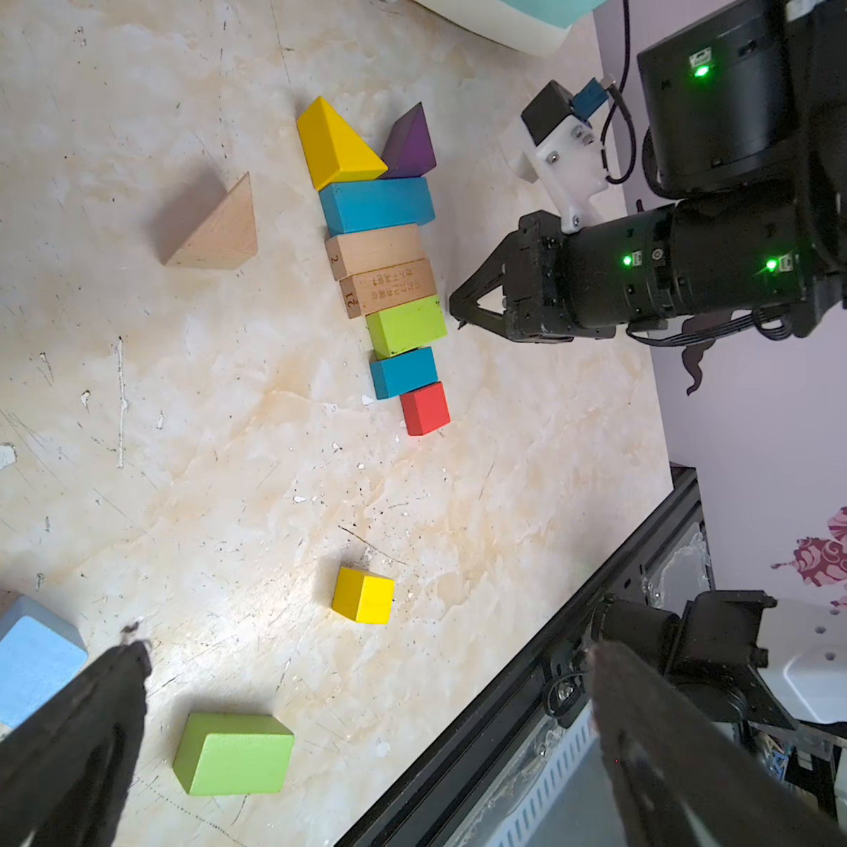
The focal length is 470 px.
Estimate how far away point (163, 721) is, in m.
0.230
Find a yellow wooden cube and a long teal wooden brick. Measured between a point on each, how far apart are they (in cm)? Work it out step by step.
Yellow wooden cube: at (361, 601), depth ~ 27.6 cm
Long teal wooden brick: at (375, 204), depth ~ 31.3 cm
Gap across the image ~ 23.2 cm
Depth gap = 31.3 - 27.6 = 3.7 cm
Distance = sqrt(gap across the image**2 + depth gap**2) = sqrt(23.2**2 + 3.7**2) = 23.5 cm
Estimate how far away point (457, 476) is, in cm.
37.0
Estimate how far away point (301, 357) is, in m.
0.289
